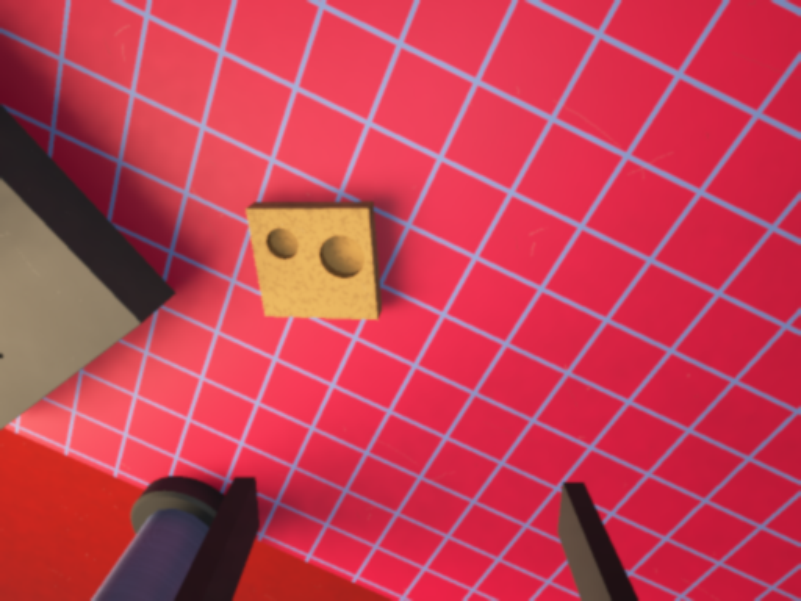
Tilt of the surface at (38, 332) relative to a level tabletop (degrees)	0
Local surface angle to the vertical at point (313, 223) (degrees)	90
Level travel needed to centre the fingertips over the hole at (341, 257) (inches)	3
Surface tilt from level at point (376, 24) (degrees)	0
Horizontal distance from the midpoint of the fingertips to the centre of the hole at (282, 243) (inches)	4
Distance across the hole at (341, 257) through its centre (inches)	1
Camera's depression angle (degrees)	61
